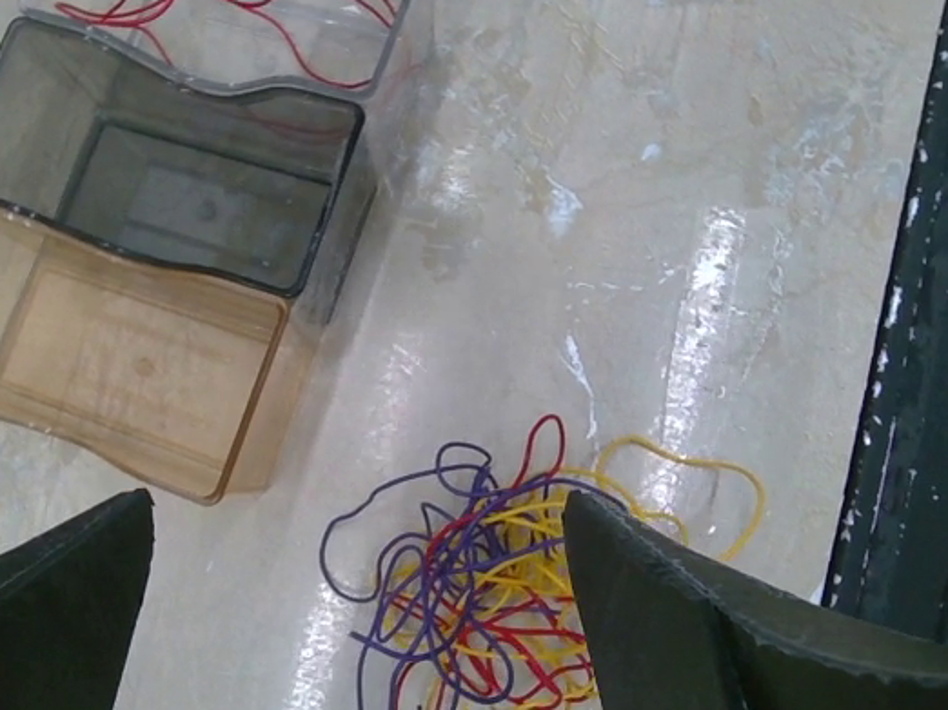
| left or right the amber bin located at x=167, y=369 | Left |
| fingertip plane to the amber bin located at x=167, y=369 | 0.149 m |
